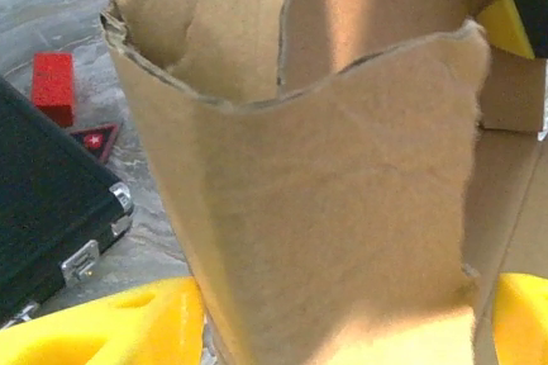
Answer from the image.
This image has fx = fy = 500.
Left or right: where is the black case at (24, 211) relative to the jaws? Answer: left
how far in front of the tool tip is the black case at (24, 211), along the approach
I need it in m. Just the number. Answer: 0.187
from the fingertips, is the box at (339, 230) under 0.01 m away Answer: no
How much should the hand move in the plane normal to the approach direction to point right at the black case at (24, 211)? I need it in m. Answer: left by 0.205, down by 0.118
